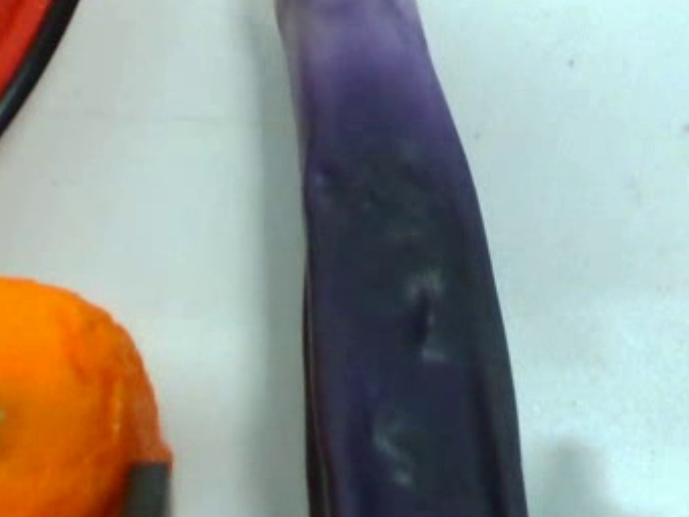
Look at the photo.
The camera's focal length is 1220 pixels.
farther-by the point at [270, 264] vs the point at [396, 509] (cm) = 5
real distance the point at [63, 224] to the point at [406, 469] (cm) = 9
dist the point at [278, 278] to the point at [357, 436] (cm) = 6
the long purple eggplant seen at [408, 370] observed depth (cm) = 20
